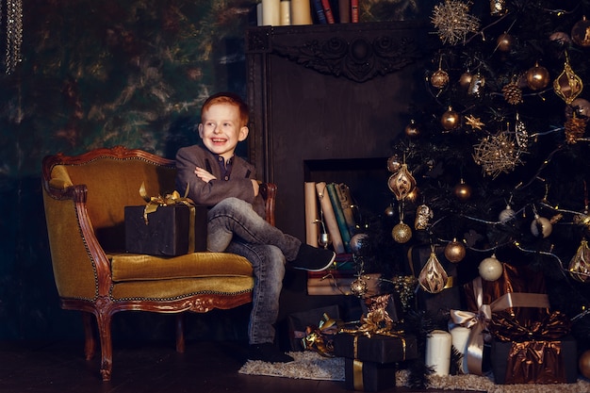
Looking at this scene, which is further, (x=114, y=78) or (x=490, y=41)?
(x=114, y=78)

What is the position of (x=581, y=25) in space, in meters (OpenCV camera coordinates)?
(1.14, -0.68, 3.12)

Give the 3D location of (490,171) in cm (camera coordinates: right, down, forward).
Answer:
(84, -11, 338)

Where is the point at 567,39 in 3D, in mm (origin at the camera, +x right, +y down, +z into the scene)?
(1126, -649, 3246)

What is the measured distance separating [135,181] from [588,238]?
7.33 ft

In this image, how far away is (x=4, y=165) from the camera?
455 cm

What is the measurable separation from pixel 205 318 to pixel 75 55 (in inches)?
67.0

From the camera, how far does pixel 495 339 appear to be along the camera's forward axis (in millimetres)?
3033

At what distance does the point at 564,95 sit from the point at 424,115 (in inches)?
30.9

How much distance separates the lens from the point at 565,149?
10.5 feet

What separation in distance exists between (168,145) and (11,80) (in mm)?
1000

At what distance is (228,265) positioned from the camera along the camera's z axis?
3.50m

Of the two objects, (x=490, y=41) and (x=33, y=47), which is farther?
(x=33, y=47)

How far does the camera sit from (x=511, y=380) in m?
3.00

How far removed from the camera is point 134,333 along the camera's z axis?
14.7 feet

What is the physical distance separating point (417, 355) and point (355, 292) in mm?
712

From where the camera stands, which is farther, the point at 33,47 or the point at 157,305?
the point at 33,47

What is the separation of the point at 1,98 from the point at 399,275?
8.39ft

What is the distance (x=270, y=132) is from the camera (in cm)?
417

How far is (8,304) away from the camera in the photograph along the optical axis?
14.9 feet

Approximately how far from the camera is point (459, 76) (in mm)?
3719
